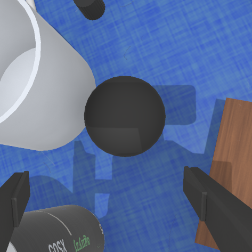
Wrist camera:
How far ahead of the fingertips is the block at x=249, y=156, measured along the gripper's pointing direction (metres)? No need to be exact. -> 0.08m
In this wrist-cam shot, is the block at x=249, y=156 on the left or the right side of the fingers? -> right
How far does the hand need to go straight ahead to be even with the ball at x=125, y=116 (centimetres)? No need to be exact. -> 9cm
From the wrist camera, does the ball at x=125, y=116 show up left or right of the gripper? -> right
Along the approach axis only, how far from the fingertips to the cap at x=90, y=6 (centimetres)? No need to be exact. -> 16cm
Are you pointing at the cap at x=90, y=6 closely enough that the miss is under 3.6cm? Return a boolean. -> false
